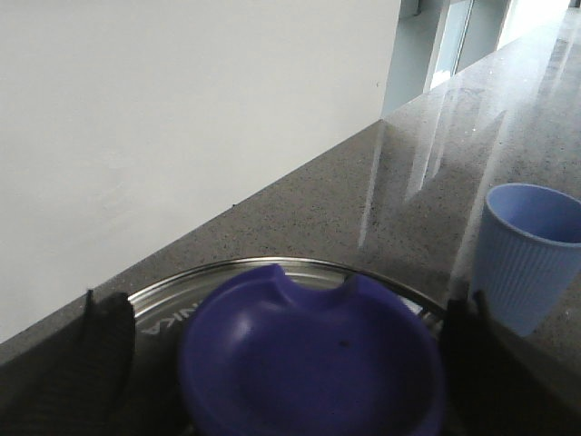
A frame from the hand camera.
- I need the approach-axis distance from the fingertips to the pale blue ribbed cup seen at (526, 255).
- Looks like 18.6 cm.
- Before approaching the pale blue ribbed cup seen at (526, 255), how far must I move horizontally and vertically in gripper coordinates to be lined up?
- Go 17.0 cm right and 7.7 cm down.
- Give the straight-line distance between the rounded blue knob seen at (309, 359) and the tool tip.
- That's about 1.0 cm.
